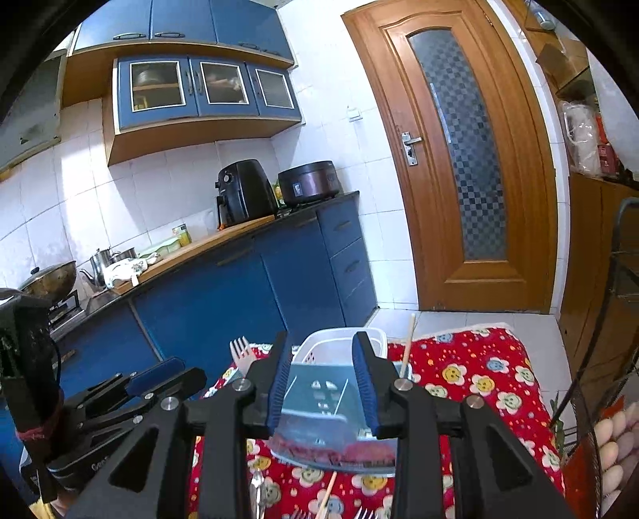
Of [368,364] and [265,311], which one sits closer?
[368,364]

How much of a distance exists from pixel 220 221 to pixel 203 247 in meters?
0.41

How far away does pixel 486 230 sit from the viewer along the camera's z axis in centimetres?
103.5

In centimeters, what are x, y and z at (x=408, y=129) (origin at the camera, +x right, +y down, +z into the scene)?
(44.6, -74.9, 102.2)

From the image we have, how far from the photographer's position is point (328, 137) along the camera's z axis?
1.30 meters

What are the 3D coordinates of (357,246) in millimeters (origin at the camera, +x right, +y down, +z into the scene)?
(217, -179, 1412)

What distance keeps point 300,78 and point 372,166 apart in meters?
0.77

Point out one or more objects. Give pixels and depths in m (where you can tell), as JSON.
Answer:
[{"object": "loose chopstick", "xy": [325, 499]}, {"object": "wooden fork", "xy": [241, 353], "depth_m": 0.270}, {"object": "caddy", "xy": [332, 399]}]

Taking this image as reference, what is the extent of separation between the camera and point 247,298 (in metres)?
0.80

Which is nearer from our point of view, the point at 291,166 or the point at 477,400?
the point at 477,400

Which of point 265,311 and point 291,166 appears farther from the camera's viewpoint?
point 291,166

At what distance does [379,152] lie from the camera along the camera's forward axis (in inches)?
46.84

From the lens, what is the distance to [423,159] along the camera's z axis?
1.06 m

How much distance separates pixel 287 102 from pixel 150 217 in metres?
1.01

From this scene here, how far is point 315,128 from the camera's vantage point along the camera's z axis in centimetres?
131.2

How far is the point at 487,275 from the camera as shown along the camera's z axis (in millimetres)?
1114

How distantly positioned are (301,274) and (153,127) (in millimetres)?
884

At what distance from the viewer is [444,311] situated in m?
1.36
